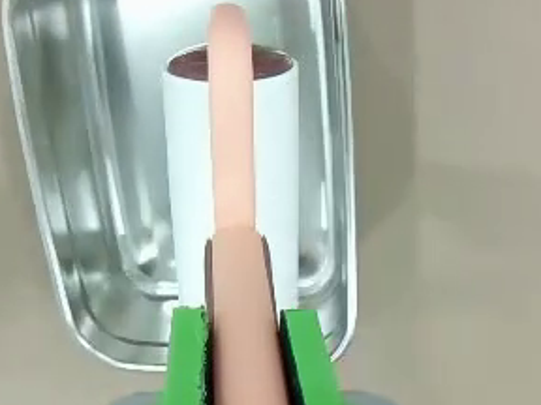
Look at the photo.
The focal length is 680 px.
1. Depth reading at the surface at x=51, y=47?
Around 268 millimeters.
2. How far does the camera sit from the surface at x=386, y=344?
Around 339 millimeters.
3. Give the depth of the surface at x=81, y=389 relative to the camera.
Estimated at 378 millimeters.
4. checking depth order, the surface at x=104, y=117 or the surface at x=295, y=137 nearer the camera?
The surface at x=295, y=137 is closest.
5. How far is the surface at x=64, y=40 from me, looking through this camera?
Roughly 277 millimeters from the viewpoint.
